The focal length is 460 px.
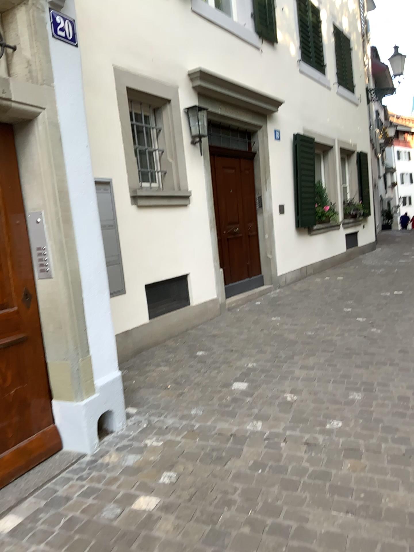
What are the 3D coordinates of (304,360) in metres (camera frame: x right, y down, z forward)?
(0.83, 0.76, 3.88)

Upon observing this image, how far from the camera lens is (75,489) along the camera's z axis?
2.23m

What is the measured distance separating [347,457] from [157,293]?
281 cm

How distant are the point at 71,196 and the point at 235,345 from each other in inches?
93.7

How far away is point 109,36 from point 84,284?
2668 millimetres

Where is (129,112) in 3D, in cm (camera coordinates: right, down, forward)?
(-76, -156, 455)

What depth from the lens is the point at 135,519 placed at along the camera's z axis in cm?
197

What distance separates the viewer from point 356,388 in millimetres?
3219

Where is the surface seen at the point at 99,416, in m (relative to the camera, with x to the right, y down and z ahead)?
(-0.65, 0.89, 2.82)

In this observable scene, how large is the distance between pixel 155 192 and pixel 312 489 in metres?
3.29

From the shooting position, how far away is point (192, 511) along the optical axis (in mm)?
1998

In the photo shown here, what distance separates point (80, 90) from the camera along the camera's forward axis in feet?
8.97

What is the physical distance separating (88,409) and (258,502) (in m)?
1.10

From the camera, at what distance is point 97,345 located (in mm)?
2707

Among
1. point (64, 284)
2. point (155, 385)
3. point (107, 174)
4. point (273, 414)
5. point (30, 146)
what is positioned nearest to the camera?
point (30, 146)

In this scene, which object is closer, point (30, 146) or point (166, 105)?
point (30, 146)

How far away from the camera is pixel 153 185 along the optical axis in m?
4.70

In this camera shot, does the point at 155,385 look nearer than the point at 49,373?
No

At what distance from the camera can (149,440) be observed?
2.68 m

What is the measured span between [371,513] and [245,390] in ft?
4.85

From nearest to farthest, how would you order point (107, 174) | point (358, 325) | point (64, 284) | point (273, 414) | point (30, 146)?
point (30, 146) → point (64, 284) → point (273, 414) → point (107, 174) → point (358, 325)

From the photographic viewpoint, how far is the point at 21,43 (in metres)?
2.37
